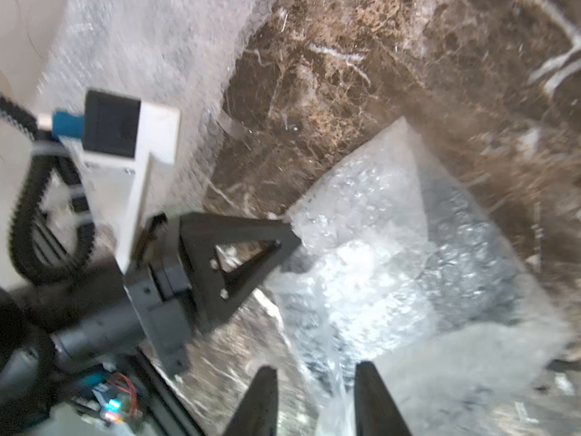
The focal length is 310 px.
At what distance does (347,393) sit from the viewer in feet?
0.747

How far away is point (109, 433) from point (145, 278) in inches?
16.50

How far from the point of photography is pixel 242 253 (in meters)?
0.286

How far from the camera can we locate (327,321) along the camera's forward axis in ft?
0.778

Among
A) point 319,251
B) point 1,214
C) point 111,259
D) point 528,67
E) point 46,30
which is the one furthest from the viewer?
point 1,214

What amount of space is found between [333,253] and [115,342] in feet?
0.468

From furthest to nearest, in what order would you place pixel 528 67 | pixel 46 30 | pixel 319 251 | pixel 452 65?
pixel 46 30 → pixel 319 251 → pixel 452 65 → pixel 528 67

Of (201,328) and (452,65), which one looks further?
(201,328)

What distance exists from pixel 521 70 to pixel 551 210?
71 millimetres

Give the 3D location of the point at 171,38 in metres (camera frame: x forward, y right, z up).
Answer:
(0.320, -0.120, 0.171)

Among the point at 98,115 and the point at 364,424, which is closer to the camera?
the point at 364,424

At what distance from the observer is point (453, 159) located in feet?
0.582

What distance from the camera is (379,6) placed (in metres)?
0.197

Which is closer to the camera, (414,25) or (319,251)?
(414,25)

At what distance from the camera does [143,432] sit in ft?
1.325

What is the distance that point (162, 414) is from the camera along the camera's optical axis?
15.00 inches

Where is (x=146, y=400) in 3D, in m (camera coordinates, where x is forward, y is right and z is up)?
(0.388, -0.165, -0.196)

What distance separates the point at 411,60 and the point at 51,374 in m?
0.266

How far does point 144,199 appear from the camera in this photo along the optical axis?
7.27 inches

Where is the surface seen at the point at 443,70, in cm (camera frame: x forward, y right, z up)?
(17.7, 9.2, 8.3)

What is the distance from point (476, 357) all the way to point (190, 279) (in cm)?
17.3

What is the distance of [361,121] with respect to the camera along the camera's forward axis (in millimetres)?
210

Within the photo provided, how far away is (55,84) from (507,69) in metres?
0.504
